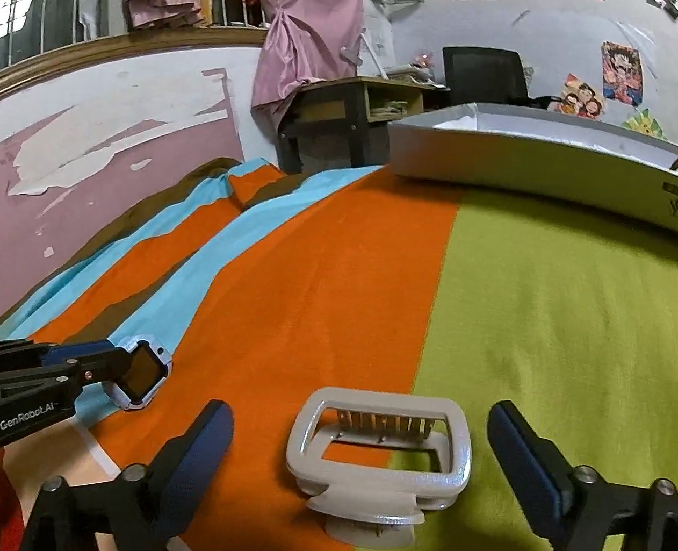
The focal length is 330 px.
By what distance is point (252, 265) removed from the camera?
0.781 feet

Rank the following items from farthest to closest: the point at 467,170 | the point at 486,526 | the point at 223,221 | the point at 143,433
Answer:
the point at 223,221 > the point at 467,170 > the point at 143,433 > the point at 486,526

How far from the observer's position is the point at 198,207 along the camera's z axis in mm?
732

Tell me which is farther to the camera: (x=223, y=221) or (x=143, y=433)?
(x=223, y=221)

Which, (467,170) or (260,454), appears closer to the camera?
(260,454)

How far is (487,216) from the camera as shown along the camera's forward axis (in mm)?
161

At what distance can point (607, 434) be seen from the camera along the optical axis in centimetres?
8.6

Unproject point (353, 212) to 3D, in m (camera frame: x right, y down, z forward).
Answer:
(0.009, -0.039, 0.203)

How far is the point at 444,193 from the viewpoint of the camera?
0.620 ft

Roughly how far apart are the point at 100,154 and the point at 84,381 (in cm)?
78.7

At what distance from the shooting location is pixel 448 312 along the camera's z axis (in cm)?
13.8

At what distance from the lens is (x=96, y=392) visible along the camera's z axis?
19.7 cm

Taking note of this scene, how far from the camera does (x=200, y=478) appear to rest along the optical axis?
75mm

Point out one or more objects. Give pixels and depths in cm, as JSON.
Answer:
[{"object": "tray", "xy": [543, 165], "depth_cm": 14.7}, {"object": "clip", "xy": [380, 450], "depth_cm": 10.8}]

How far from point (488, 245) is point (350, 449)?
0.368 feet

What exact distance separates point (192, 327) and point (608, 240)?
0.270 m

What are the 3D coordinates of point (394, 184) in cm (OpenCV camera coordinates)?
(3.7, -6.2, 21.7)

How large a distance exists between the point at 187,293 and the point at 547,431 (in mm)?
292
